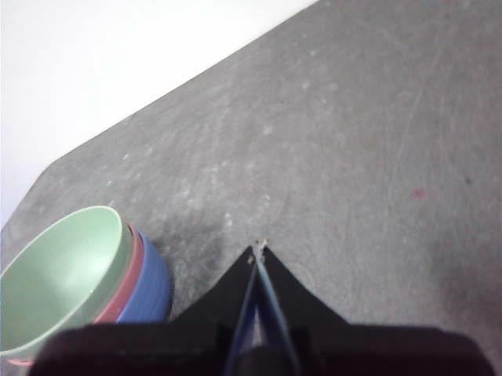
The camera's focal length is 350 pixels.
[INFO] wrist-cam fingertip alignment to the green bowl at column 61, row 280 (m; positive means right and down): -0.21, 0.16
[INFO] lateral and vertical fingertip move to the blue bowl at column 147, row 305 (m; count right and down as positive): -0.10, 0.14
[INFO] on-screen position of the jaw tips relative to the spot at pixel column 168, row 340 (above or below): above
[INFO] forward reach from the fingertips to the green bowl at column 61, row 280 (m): 0.20
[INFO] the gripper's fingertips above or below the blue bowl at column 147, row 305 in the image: above
